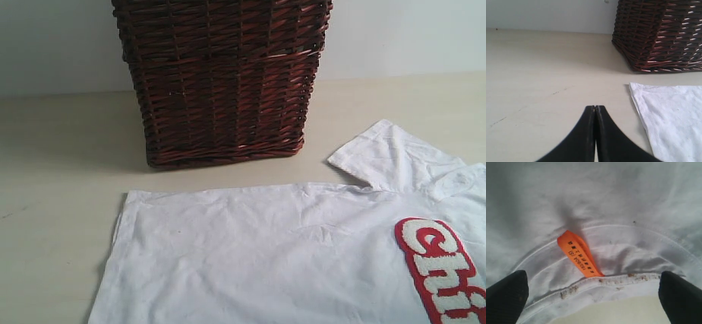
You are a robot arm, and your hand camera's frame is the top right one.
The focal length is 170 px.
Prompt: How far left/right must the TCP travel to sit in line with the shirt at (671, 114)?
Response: For the shirt at (671, 114): 161 millimetres right.

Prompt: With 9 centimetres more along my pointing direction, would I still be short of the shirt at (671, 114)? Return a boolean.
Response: true

